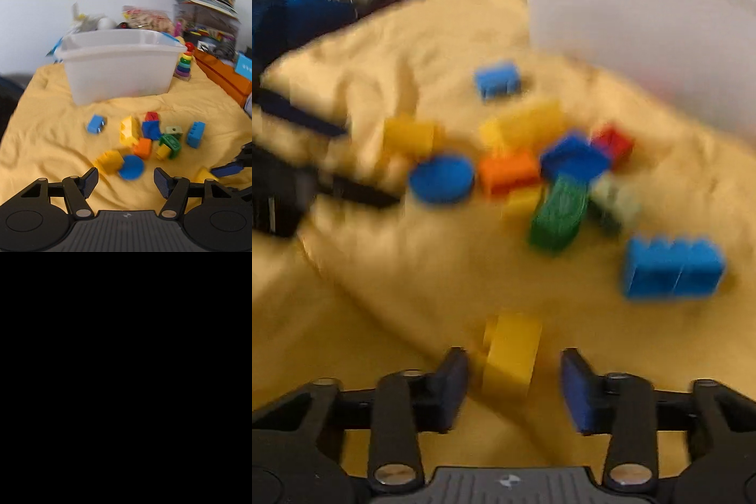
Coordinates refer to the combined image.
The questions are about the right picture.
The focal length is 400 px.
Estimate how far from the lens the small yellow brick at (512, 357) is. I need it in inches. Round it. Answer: 6 inches, roughly.
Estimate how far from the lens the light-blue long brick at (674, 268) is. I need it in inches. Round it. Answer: 7 inches, roughly.
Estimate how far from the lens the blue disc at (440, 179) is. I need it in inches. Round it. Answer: 8 inches, roughly.
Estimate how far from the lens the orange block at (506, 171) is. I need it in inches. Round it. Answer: 8 inches, roughly.
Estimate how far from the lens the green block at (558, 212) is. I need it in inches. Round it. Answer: 7 inches, roughly.
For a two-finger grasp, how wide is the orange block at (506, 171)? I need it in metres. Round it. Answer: I'd estimate 0.03 metres.
